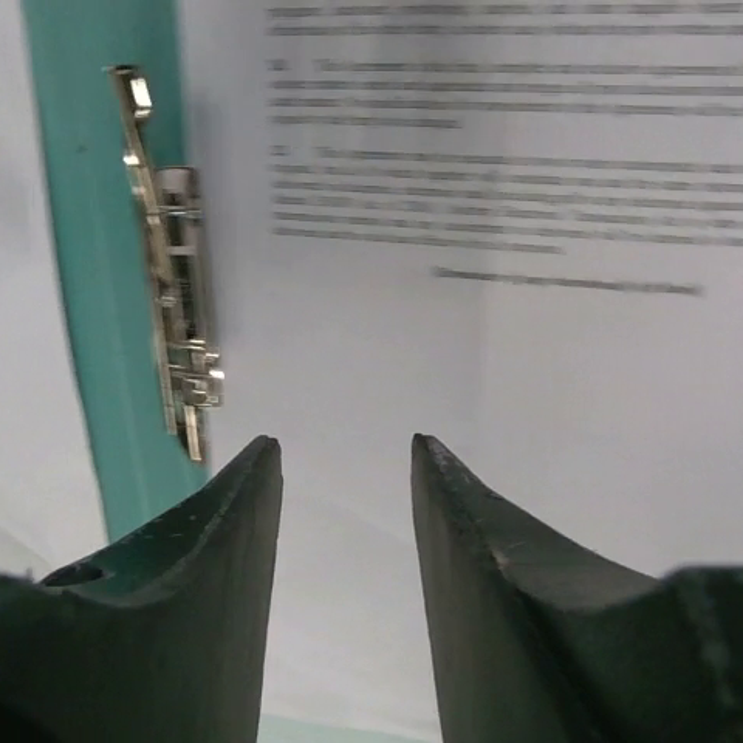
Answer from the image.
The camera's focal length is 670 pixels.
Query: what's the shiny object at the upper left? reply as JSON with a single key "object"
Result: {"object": "metal binder clip mechanism"}
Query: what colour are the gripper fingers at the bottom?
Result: Black
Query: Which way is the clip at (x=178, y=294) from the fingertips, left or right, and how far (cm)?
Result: 5.2 centimetres to the left
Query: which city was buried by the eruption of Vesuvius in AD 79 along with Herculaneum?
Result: Pompeii
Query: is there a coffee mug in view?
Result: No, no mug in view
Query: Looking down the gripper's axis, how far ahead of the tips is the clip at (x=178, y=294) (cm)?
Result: 6.9 centimetres
